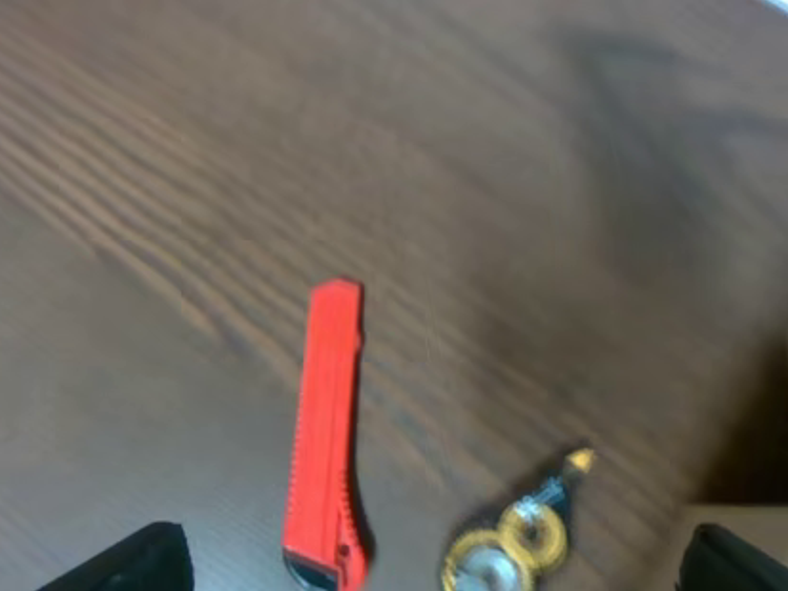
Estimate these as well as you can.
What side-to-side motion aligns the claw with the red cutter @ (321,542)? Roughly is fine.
5 cm to the left

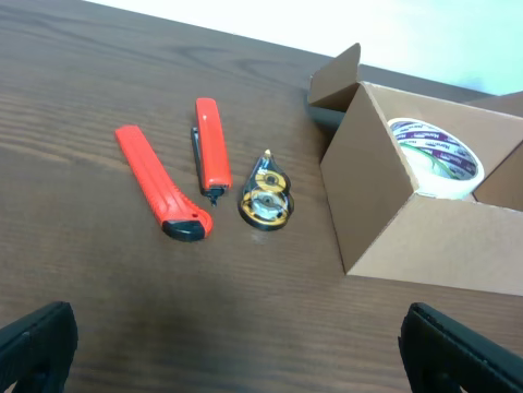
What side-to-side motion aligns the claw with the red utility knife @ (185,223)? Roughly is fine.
4 cm to the left

